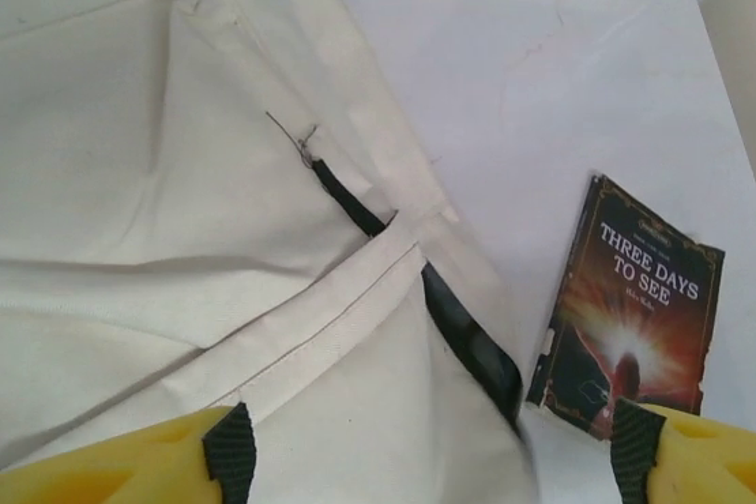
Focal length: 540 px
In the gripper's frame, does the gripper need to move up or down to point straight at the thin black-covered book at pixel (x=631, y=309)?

To aim directly at the thin black-covered book at pixel (x=631, y=309), the end effector must shift, in its own frame, down.

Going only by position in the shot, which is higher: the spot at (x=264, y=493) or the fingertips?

In the shot, the fingertips appear higher than the spot at (x=264, y=493).

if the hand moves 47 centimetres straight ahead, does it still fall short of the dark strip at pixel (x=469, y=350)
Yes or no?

no

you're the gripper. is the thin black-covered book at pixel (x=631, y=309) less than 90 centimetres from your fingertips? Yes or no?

yes

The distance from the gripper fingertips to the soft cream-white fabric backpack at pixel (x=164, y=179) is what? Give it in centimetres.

The separation between the fingertips and the soft cream-white fabric backpack at pixel (x=164, y=179) measures 18.4 centimetres.

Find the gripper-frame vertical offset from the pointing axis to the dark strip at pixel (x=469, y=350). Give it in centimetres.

For the arm to point straight at the dark strip at pixel (x=469, y=350), its up/down shift in the gripper's own frame is 13.8 centimetres down.

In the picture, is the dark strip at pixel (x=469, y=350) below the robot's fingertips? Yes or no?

No.

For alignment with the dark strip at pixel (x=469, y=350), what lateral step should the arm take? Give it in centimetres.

The lateral shift required before the jaws line up with the dark strip at pixel (x=469, y=350) is 2.4 centimetres right.

